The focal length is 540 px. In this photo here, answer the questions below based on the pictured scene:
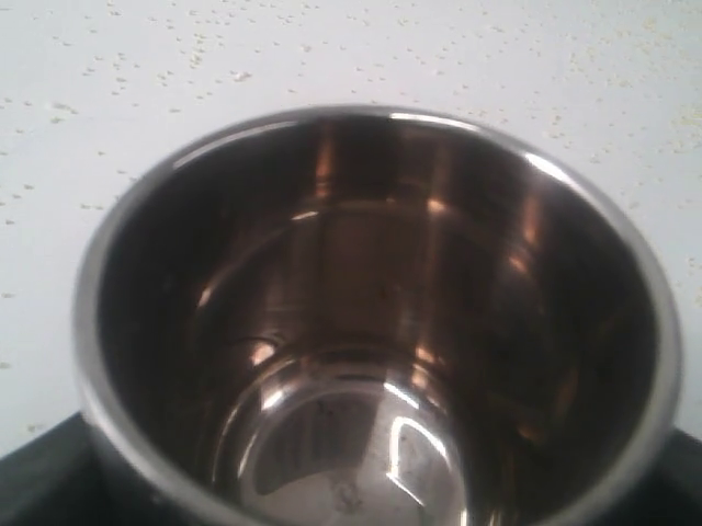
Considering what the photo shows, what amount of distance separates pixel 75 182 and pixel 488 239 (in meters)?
0.14

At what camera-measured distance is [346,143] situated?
110mm

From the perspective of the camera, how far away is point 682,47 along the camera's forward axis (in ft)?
1.07

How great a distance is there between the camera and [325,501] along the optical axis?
0.207 feet

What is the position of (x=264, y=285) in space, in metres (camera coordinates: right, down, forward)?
(-0.019, 0.011, 0.123)

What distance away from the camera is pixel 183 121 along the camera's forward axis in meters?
0.21

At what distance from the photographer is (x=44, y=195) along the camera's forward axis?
178mm

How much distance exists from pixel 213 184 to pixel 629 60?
28.5 cm

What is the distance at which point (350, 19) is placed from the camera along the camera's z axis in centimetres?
28.3

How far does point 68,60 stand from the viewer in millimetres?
224

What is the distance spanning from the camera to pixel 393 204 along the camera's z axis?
0.12m

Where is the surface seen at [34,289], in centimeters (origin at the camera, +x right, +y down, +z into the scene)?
(-9.0, 1.5, 15.6)

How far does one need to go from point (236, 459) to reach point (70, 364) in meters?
0.06

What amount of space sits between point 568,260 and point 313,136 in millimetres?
54

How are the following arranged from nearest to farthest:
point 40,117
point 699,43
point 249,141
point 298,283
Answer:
point 249,141 < point 298,283 < point 40,117 < point 699,43

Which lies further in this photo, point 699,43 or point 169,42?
point 699,43
